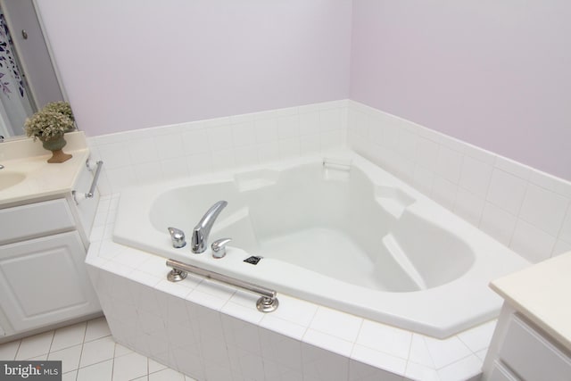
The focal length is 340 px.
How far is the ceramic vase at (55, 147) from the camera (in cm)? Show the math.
Opposite edges: (52, 136), (61, 163)
Physical size ≈ 13.7 cm
Apparent size = √((61 - 52)² + (163 - 136)²) = 28 px
Distance = focal length · physical size / apparent size = 340 · 13.7 / 28 = 166.4 cm
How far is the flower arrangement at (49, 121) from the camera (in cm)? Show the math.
Opposite edges: (25, 130), (72, 112)
Physical size ≈ 24.2 cm
Apparent size = √((72 - 25)² + (130 - 112)²) = 50 px
Distance = focal length · physical size / apparent size = 340 · 24.2 / 50 = 164.6 cm
